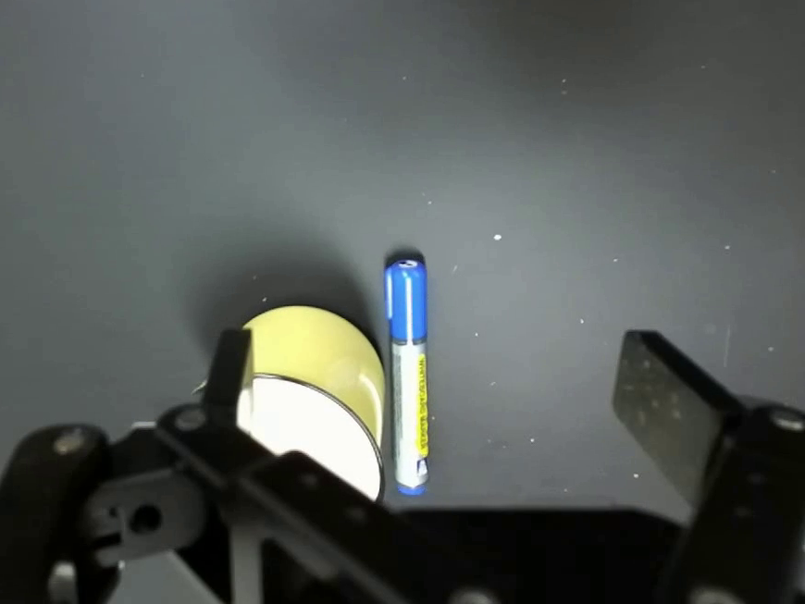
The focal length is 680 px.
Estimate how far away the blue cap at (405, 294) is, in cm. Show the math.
Actual size: about 4.2 cm
Endpoints: (405, 261), (405, 341)
Size in pixels = 341 - 261 = 80 px
Distance from the camera = focal length * actual size / size in pixels = 680 * 4.2 / 80 = 35.7 cm
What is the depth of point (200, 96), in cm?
32.3
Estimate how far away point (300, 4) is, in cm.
30.1
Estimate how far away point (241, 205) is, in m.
0.341
